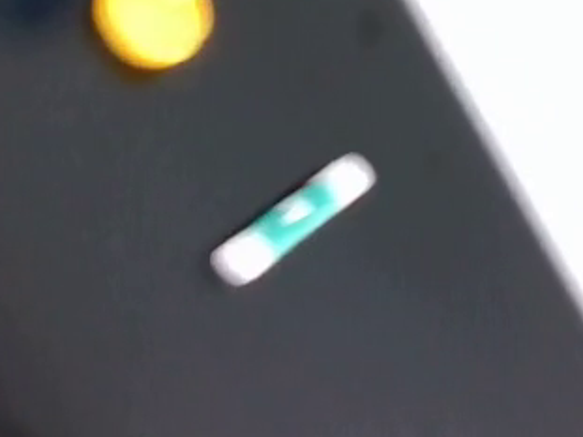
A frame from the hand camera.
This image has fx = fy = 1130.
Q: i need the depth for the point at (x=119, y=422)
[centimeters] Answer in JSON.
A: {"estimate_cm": 49.0}
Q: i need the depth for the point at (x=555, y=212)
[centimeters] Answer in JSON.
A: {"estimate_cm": 65.9}
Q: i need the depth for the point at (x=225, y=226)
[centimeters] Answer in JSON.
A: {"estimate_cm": 53.5}
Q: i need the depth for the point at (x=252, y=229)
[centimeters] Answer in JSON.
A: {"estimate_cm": 53.7}
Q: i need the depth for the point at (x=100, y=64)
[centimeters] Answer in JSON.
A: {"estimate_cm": 51.9}
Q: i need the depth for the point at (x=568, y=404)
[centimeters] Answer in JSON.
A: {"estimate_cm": 63.9}
